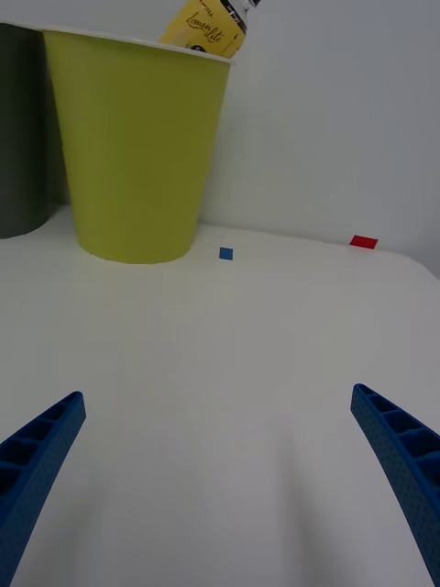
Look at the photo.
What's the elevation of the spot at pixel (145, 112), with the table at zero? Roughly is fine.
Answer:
17 centimetres
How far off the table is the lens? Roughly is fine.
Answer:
21 centimetres
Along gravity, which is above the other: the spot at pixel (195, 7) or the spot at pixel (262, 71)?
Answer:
the spot at pixel (195, 7)
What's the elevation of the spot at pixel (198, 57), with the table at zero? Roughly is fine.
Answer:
23 centimetres
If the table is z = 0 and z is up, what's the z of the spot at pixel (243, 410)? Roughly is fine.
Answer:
0 centimetres
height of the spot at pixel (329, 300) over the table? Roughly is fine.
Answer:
0 centimetres
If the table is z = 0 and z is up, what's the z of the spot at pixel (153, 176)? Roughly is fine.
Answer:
11 centimetres
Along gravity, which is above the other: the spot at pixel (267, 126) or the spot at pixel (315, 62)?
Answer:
the spot at pixel (315, 62)
